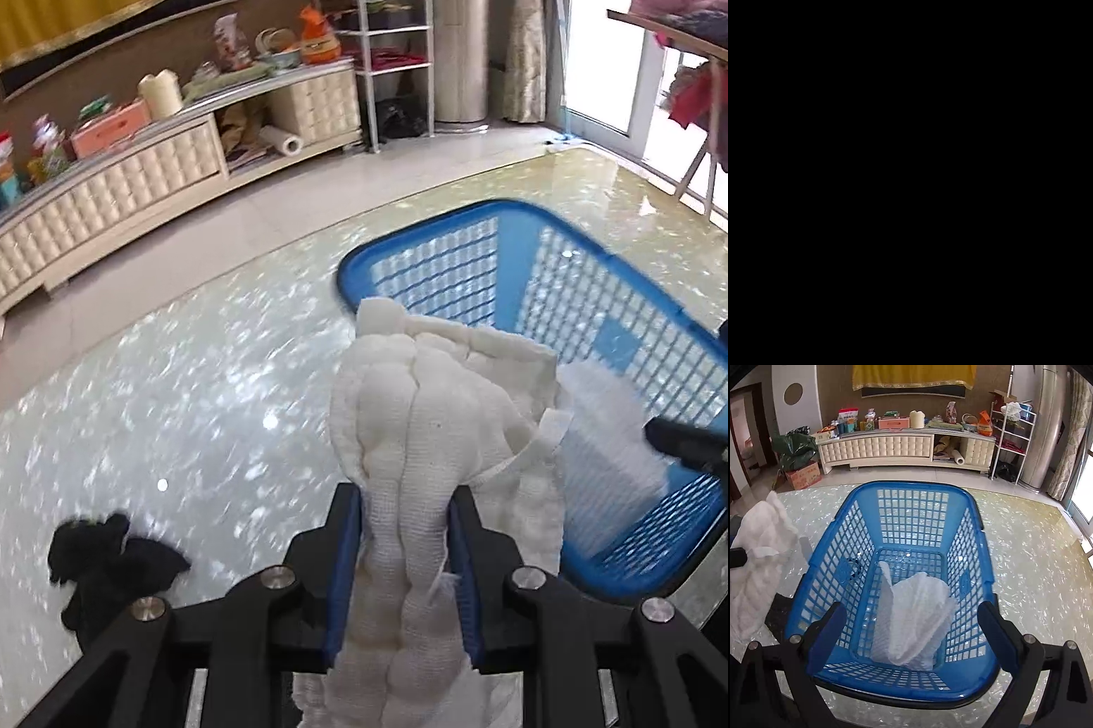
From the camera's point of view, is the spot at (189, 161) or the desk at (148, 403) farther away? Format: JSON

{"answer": "spot at (189, 161)"}

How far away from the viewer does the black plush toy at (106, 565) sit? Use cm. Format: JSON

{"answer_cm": 24.7}

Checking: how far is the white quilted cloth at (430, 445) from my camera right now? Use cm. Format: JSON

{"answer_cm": 9.9}

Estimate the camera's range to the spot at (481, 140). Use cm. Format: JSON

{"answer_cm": 166.9}

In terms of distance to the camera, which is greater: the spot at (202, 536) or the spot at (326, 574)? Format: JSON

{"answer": "spot at (202, 536)"}

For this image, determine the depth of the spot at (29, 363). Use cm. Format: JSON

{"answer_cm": 109.8}

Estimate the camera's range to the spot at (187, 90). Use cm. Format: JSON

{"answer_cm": 119.8}

